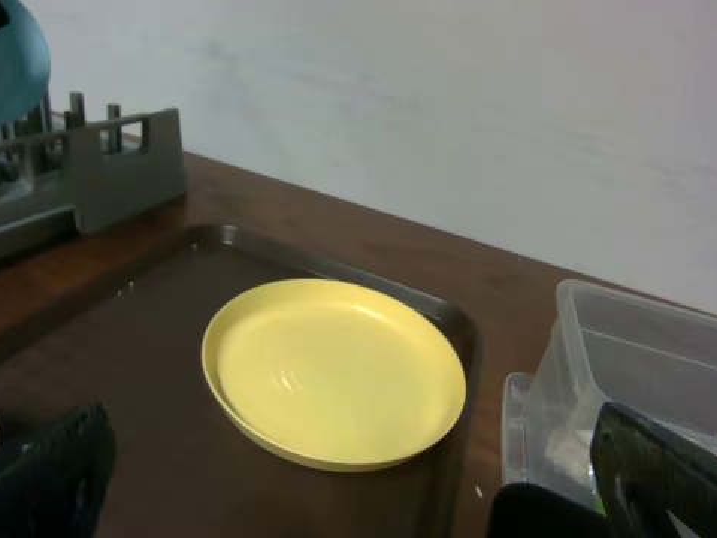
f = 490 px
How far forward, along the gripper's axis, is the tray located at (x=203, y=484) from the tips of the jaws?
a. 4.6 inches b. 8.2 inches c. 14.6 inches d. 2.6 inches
a.
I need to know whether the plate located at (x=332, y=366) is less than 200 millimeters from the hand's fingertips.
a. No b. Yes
a.
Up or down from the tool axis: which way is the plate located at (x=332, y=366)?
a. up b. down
b.
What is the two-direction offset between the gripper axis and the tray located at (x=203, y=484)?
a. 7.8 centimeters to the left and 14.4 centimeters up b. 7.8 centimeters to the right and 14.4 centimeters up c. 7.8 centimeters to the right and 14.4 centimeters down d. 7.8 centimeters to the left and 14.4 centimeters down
d.
